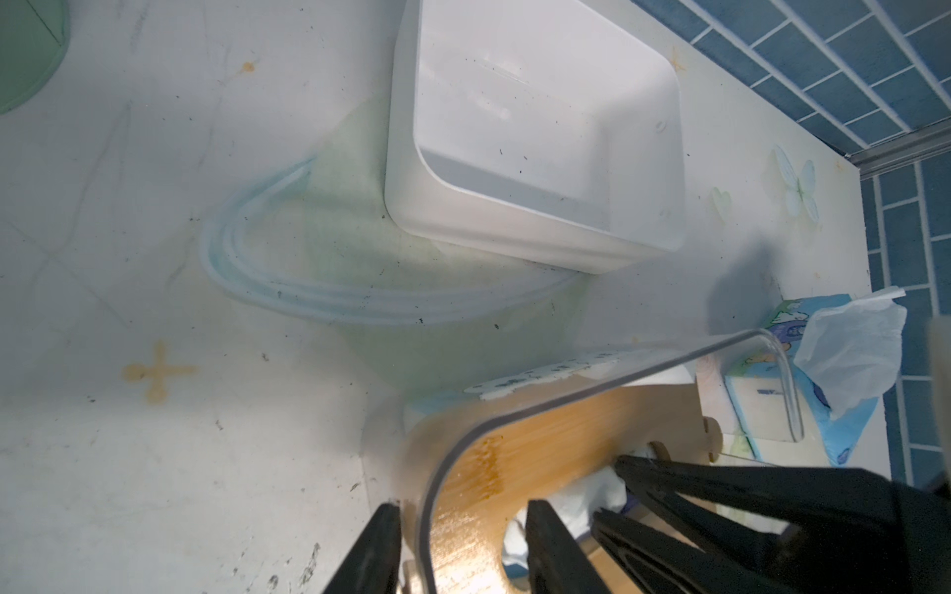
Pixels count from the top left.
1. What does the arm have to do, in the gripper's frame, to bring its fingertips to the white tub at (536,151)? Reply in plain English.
Shift 5.2 centimeters right, 8.0 centimeters up and 20.4 centimeters forward.
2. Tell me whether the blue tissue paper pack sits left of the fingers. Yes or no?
no
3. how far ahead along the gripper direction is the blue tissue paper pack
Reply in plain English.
Around 18.2 centimeters forward.
